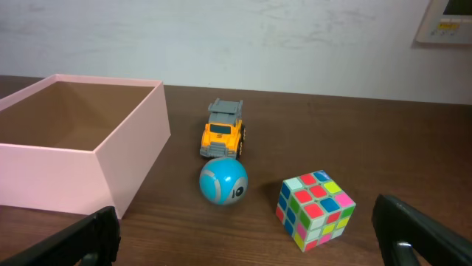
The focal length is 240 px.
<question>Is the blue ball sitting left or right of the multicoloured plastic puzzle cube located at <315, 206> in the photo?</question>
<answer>left</answer>
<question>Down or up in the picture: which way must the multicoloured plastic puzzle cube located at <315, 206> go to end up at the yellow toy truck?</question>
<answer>up</answer>
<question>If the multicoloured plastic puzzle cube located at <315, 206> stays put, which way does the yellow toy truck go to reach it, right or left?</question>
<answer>right</answer>
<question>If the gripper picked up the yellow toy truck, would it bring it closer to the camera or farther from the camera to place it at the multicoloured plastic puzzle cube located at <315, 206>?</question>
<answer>closer</answer>
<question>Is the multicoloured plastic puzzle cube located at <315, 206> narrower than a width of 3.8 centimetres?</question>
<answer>No.</answer>
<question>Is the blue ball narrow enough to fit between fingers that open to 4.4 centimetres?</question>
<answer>No.</answer>
